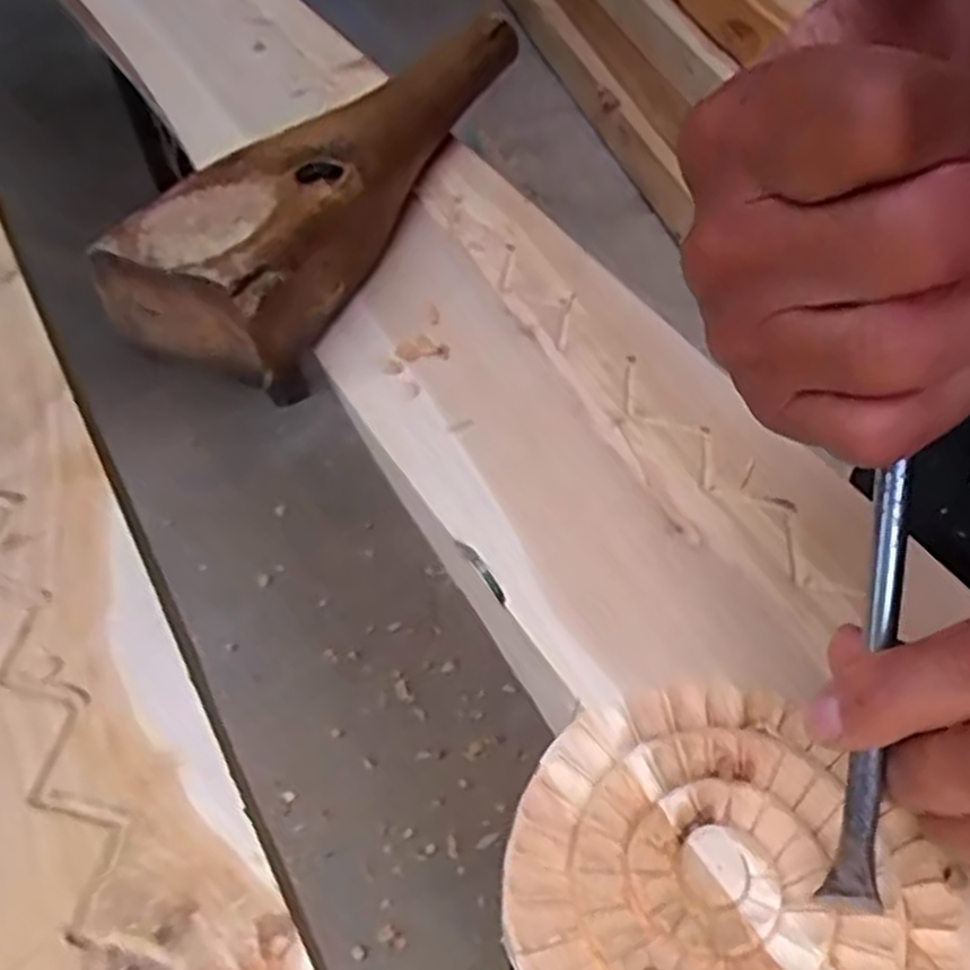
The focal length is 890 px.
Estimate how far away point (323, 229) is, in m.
0.369
